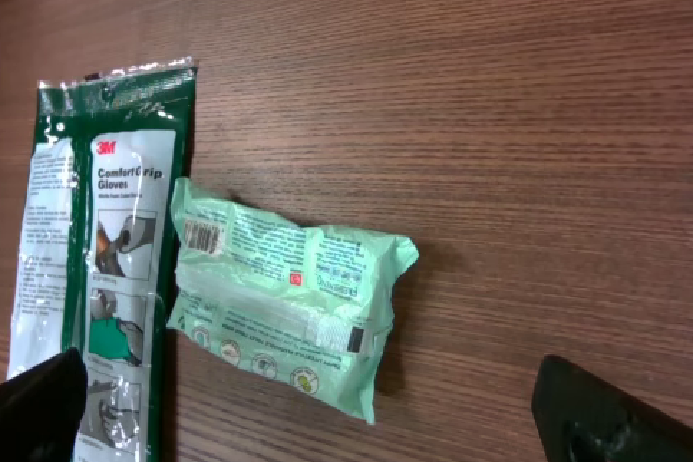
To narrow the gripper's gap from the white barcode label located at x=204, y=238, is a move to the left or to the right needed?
left
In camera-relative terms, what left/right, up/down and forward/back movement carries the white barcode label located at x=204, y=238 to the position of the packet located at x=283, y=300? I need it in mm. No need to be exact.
right: 40, down: 25 and back: 24
